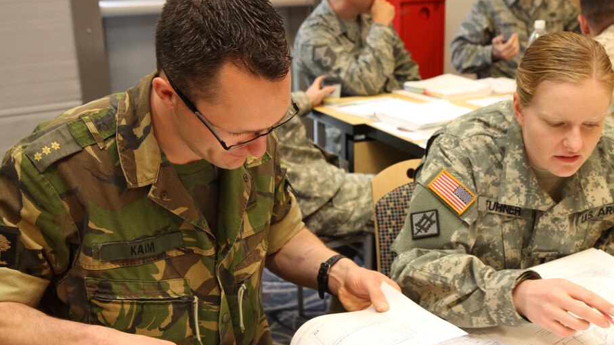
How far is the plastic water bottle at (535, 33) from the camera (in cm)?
295.4
